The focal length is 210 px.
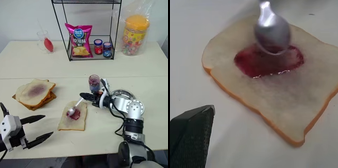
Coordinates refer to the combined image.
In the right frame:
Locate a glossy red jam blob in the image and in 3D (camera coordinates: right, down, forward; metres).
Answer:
(268, 62), at (0.013, -0.020, 0.194)

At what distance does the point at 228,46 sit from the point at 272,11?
6.9cm

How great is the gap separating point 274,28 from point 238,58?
0.182 ft

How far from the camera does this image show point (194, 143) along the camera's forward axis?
0.256 ft

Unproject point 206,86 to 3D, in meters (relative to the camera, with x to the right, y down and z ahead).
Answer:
(-0.044, 0.002, 0.201)

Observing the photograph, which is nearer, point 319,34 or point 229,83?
point 229,83

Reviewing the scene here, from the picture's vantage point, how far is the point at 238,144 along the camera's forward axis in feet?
0.535

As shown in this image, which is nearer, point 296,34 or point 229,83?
point 229,83

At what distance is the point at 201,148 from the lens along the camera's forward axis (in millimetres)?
84

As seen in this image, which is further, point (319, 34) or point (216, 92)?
point (319, 34)

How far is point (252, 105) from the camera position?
17.1 centimetres

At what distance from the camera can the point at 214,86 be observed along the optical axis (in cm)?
20.0

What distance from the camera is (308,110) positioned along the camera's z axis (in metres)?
0.163

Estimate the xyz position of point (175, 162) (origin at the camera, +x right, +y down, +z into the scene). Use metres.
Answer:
(-0.023, 0.023, 0.063)

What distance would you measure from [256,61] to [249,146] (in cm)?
7.7

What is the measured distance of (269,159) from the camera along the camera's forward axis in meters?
0.154

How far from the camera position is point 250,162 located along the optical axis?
154mm

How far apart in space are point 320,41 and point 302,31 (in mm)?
23
